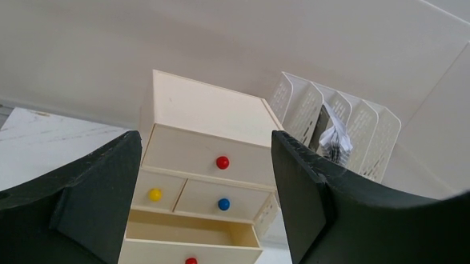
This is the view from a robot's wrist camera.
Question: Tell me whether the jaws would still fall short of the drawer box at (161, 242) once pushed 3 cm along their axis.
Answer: yes

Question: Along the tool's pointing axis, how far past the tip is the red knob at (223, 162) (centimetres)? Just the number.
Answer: 14

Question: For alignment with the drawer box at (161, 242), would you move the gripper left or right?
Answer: left

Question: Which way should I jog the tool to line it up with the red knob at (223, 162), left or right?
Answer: right

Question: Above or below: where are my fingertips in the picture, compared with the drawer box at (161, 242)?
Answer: above

